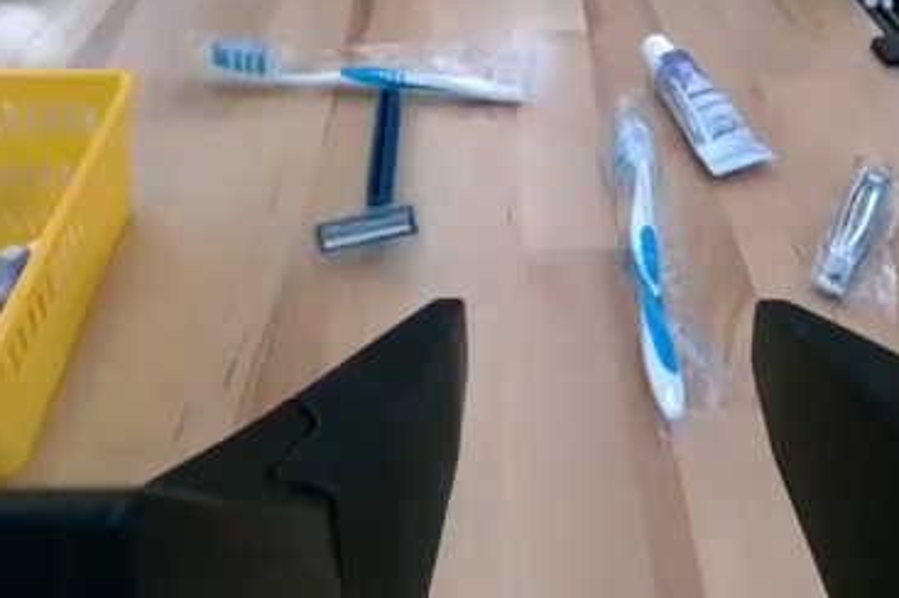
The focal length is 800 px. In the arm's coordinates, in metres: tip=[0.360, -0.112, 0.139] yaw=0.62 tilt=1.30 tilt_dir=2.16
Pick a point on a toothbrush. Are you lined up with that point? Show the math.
Toothbrush: pixel (647, 256)
Spot straight below the gripper: below the image
Gap right in the image ≈ 0.044 m
Gap up in the image ≈ 0.166 m
Image right, in the arm's axes = (cos(yaw), sin(yaw)) = (cos(0.62), sin(0.62)) = (0.814, 0.581)
Image up, in the arm's axes = (-sin(yaw), cos(yaw)) = (-0.581, 0.814)
Move = gap right × image right + gap up × image up = 0.044 × (0.814, 0.581) + 0.166 × (-0.581, 0.814) = (-0.061, 0.161) m
Goal = tip + move = (0.360, -0.112) + (-0.061, 0.161) = (0.299, 0.049) m
Distance to move = √((-0.061)² + 0.161²) = 0.172 m
Lined up (within 0.02 m)? 0.172 ≥ 0.02, so no
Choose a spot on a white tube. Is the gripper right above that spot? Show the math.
White tube: pixel (704, 106)
Spot straight below the gripper: below the image
Gap right in the image ≈ 0.079 m
Gap up in the image ≈ 0.266 m
Image right, in the arm's axes = (cos(yaw), sin(yaw)) = (cos(0.62), sin(0.62)) = (0.814, 0.581)
Image up, in the arm's axes = (-sin(yaw), cos(yaw)) = (-0.581, 0.814)
Move = gap right × image right + gap up × image up = 0.079 × (0.814, 0.581) + 0.266 × (-0.581, 0.814) = (-0.090, 0.262) m
Goal = tip + move = (0.360, -0.112) + (-0.090, 0.262) = (0.270, 0.150) m
Distance to move = √((-0.090)² + 0.262²) = 0.277 m
Lined up (within 0.02 m)? 0.277 ≥ 0.02, so no
